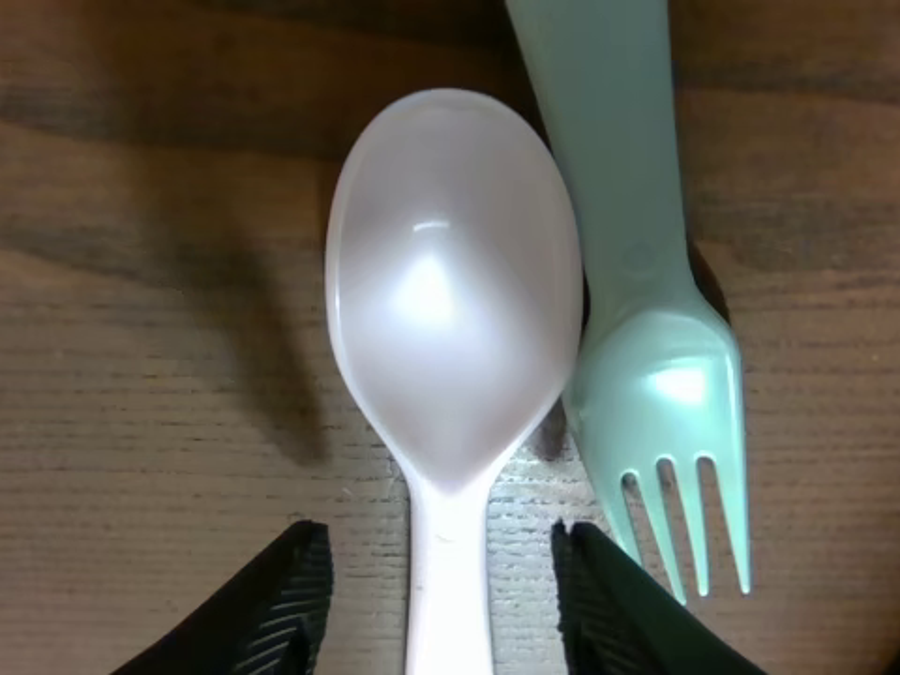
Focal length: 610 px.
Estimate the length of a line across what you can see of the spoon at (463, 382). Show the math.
Actual size ≈ 2.9 cm
Edges: (345, 382), (565, 382)
Size in the image = 565 - 345 = 220 px
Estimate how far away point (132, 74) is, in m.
0.07
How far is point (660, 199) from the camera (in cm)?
7.2
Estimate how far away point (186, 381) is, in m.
0.10
